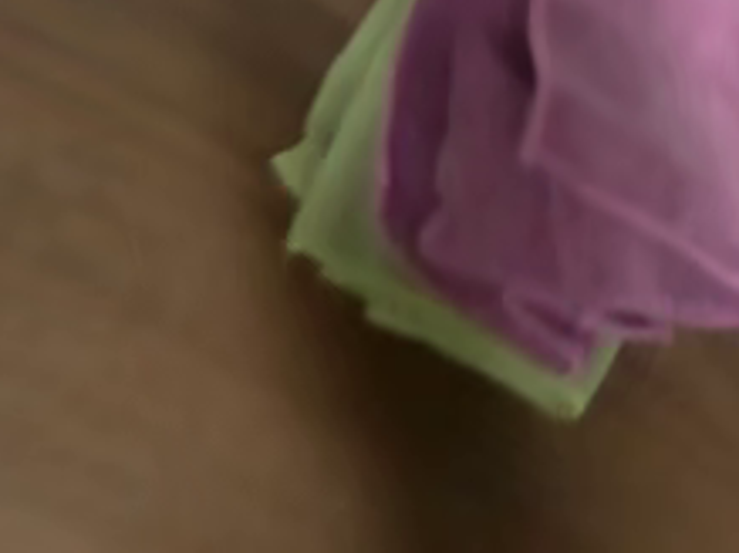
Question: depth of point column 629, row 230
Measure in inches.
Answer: 12.7

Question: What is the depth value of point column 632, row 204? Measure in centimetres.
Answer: 32.2

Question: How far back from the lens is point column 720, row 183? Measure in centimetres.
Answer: 34.6

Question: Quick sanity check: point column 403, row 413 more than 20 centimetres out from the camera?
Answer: yes

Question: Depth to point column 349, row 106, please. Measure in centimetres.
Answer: 37.7

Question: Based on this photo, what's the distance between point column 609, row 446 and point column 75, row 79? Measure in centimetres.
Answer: 22.1

